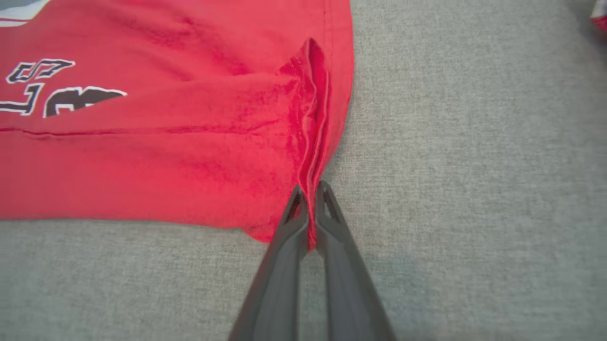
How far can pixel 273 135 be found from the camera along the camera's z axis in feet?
0.409

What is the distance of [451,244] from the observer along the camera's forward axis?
99 millimetres

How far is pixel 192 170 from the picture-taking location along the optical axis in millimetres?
125

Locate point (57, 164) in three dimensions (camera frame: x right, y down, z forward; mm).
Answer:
(-154, -4, 140)

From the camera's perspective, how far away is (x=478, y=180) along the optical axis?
0.105 m

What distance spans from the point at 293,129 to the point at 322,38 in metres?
0.061

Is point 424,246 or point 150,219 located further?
point 150,219

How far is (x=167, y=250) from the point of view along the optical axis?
0.116 m

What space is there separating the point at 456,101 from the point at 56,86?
0.873 ft

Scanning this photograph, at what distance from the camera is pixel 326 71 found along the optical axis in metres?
0.127

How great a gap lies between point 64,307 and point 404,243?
0.577ft

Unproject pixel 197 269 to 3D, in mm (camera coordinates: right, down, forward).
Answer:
(-50, 48, 111)

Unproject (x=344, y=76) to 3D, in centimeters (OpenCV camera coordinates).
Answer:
(2.3, -5.1, 12.9)

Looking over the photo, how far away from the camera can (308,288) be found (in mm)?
100

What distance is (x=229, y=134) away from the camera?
0.128 metres

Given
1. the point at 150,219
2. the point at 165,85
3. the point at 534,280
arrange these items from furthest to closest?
the point at 165,85 → the point at 150,219 → the point at 534,280

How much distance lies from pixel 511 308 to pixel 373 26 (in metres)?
0.161

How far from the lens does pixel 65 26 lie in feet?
0.592

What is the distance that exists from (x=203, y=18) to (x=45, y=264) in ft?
0.591

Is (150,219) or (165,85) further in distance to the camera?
(165,85)

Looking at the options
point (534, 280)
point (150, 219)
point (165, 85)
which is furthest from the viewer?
point (165, 85)

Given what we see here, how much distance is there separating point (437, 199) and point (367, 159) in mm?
36

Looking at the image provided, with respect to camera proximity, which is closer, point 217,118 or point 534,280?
point 534,280
